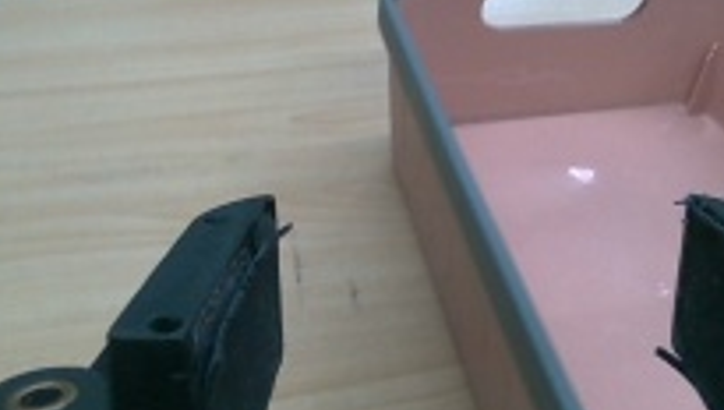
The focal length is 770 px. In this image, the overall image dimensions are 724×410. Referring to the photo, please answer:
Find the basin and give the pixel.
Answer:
(637, 157)

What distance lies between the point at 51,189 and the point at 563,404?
0.263 meters

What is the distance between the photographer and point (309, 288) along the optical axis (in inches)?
12.12

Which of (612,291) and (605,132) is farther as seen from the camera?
(605,132)

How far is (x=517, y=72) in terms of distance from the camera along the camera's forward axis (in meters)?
0.372

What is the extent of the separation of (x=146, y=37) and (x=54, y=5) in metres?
0.070

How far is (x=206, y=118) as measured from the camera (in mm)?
388

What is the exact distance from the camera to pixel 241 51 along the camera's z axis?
0.435m

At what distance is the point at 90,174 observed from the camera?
355mm

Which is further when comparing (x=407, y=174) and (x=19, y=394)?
(x=407, y=174)

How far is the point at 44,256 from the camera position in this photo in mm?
318

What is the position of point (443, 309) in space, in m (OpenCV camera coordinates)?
(0.032, 0.041, 0.297)

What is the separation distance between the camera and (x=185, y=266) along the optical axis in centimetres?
8.1

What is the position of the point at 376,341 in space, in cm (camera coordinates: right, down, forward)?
(0.6, 5.1, 28.9)

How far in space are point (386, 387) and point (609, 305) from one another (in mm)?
97

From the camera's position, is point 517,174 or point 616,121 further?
point 616,121

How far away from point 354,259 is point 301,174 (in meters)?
0.058

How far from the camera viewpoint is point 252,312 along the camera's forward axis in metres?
0.087
